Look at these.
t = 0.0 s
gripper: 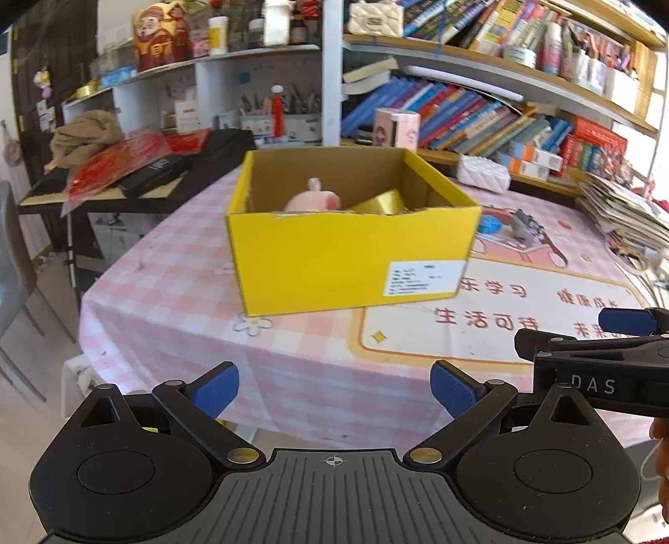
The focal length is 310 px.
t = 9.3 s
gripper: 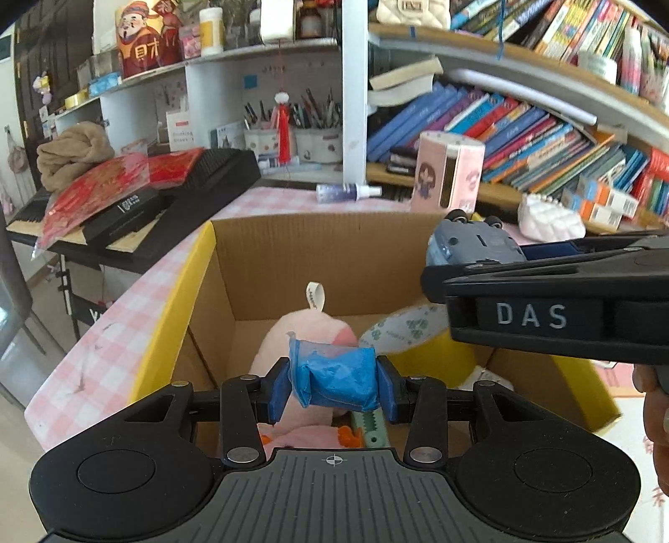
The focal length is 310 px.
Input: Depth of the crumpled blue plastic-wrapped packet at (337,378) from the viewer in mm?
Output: 127 millimetres
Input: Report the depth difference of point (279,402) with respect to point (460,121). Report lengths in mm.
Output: -387 millimetres
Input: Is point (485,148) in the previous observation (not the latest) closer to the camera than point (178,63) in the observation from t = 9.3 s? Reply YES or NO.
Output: NO
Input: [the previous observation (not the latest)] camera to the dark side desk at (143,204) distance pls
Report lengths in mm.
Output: 555 millimetres
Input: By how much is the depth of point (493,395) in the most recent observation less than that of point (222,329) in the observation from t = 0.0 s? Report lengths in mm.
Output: 212 millimetres
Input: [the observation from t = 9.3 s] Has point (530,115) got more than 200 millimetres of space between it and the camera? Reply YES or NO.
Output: YES
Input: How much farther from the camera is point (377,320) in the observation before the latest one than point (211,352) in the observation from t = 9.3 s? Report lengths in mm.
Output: 92 millimetres
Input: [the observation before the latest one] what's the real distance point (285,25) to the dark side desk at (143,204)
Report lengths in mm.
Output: 500 millimetres
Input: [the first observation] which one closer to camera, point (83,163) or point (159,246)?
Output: Point (159,246)
